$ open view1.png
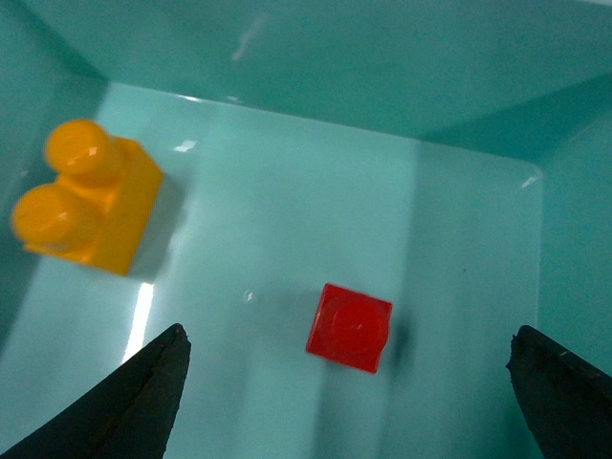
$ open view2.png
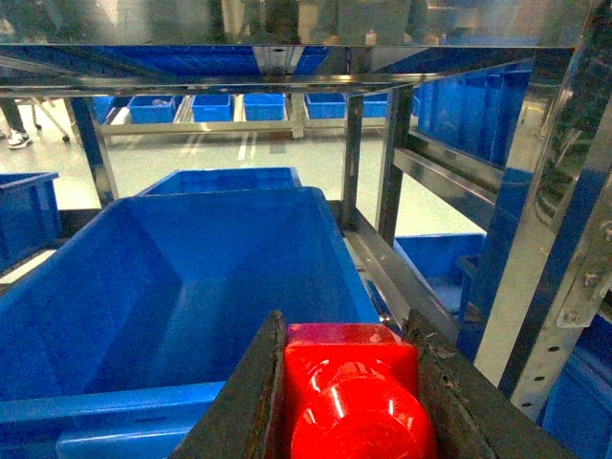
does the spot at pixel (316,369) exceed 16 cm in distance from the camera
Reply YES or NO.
NO
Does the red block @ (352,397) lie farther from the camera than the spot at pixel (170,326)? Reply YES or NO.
NO
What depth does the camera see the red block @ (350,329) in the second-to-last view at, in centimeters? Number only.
14.1
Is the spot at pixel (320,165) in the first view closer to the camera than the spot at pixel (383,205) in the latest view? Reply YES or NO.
YES
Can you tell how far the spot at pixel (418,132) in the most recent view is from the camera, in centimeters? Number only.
106.1
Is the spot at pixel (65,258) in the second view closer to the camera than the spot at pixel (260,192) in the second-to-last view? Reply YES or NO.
NO
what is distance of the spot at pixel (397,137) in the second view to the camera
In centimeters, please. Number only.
95.6
